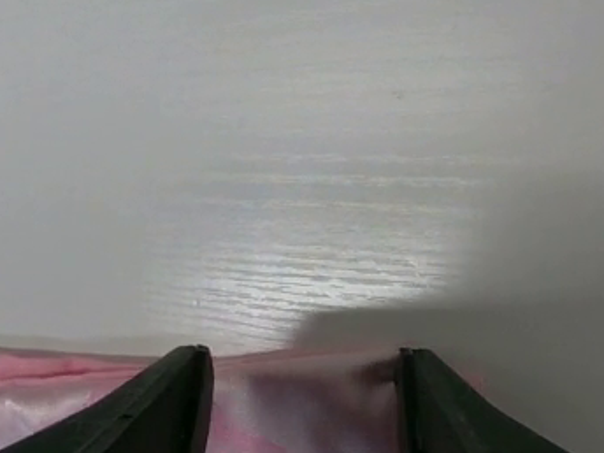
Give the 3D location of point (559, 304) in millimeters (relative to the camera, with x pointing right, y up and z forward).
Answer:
(51, -15, 133)

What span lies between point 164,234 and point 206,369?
0.137ft

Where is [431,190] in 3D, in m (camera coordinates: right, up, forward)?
(0.027, 0.007, 0.145)

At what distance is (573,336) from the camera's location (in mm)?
132

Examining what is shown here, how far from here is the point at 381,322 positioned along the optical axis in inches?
5.85

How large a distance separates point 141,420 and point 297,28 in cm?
9.5

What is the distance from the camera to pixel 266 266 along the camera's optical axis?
0.537 ft

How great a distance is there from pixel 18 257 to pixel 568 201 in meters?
0.151

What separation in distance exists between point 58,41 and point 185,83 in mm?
44

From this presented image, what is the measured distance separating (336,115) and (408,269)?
0.125ft

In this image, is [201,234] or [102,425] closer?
[102,425]

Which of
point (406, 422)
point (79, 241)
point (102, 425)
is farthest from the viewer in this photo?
point (79, 241)

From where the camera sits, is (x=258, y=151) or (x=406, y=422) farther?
(x=258, y=151)

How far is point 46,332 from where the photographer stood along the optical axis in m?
0.195

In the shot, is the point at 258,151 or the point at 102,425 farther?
the point at 258,151

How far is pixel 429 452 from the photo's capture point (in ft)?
0.392

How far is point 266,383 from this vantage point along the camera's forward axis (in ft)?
0.512

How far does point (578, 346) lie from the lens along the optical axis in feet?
0.431

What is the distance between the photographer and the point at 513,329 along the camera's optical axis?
0.136m

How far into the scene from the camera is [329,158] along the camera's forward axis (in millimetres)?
156

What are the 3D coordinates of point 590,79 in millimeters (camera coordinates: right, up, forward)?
(55, 28, 131)

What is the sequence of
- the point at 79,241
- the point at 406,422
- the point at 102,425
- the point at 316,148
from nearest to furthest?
the point at 102,425
the point at 406,422
the point at 316,148
the point at 79,241

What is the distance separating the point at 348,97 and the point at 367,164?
0.016 m
